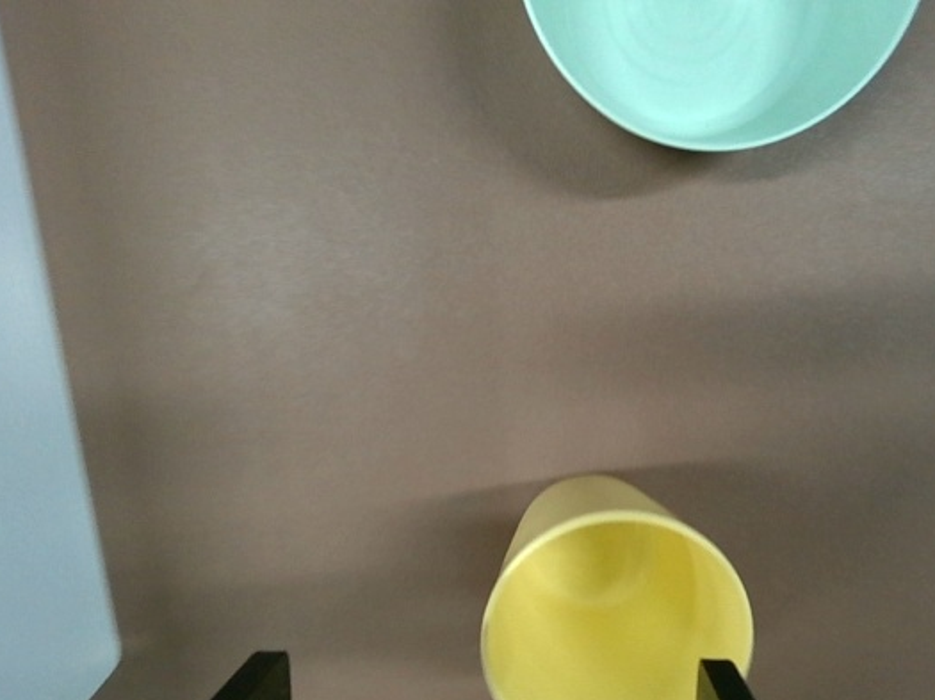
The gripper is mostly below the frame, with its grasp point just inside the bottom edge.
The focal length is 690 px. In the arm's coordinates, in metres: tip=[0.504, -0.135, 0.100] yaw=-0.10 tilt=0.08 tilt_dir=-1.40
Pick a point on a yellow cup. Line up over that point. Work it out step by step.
Yellow cup: at (613, 597)
Spot straight below the gripper: (499, 640)
Offset right in the picture ≈ 0.042 m
Offset up in the picture ≈ -0.020 m (measured in the arm's xy plane; from this camera angle, the point appears above the landing spot)
Picture right, in the arm's axes = (cos(yaw), sin(yaw)) = (cos(-0.10), sin(-0.10)) = (0.995, -0.100)
Picture up, in the arm's axes = (-sin(yaw), cos(yaw)) = (0.100, 0.995)
Move = offset right × picture right + offset up × picture up = 0.042 × (0.995, -0.100) + (-0.020) × (0.100, 0.995) = (0.040, -0.024) m
Goal = tip + move = (0.504, -0.135) + (0.040, -0.024) = (0.544, -0.159) m
Distance to move = √(0.040² + (-0.024)²) = 0.047 m
Lined up to begin with (within 0.02 m)? 0.047 ≥ 0.02, so no
